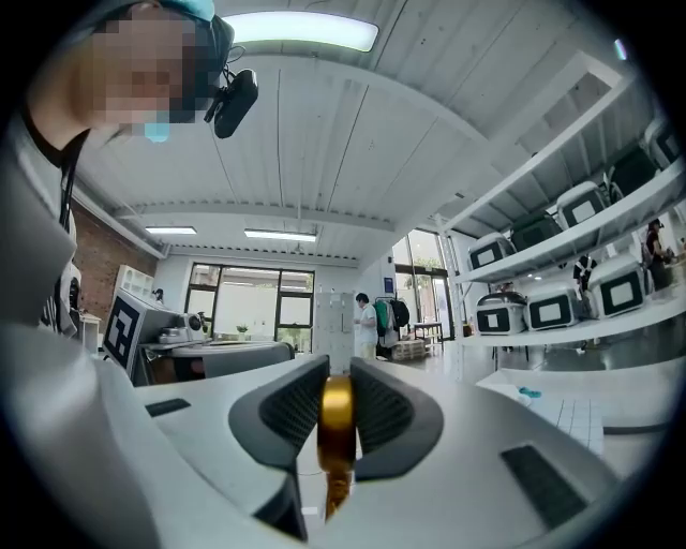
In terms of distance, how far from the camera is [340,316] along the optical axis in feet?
11.20

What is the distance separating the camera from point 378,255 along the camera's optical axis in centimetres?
329.6

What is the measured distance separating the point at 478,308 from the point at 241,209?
9.395 feet

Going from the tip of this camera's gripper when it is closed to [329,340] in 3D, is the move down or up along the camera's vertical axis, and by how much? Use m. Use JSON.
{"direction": "down", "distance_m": 1.313}

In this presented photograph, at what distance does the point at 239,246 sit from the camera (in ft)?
10.82

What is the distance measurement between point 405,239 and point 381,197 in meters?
3.13

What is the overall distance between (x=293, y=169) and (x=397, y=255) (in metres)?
3.74

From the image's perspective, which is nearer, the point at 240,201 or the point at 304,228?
the point at 240,201

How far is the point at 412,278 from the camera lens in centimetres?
448.3

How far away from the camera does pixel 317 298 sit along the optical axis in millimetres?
3462

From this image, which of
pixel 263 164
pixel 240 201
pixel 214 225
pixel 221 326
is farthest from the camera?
pixel 221 326

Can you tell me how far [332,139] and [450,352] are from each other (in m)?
4.18

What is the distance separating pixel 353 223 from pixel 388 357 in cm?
271.1

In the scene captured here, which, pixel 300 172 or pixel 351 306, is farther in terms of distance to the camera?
pixel 351 306

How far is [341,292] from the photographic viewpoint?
3773mm

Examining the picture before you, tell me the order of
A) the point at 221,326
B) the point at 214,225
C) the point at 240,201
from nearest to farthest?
the point at 240,201
the point at 214,225
the point at 221,326

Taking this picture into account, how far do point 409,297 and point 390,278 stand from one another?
0.82m

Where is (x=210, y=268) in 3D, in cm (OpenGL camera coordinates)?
(-333.1, 15.9, -343.6)

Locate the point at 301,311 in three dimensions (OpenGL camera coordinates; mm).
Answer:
(-981, -886, -3796)

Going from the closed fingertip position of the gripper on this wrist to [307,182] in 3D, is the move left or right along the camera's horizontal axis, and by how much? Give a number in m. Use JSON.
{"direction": "left", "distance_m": 0.433}

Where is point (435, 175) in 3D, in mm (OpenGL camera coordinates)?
(1158, 1237, -1661)

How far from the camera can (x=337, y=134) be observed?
126.5 centimetres

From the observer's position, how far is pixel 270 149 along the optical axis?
4.436 ft

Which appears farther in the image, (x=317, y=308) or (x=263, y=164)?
(x=317, y=308)

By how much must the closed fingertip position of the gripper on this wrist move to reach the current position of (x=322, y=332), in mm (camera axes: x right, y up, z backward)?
(-415, -1158, -3142)

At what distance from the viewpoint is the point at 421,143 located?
1.29 metres

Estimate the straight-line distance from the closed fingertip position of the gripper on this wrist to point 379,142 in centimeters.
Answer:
188.7
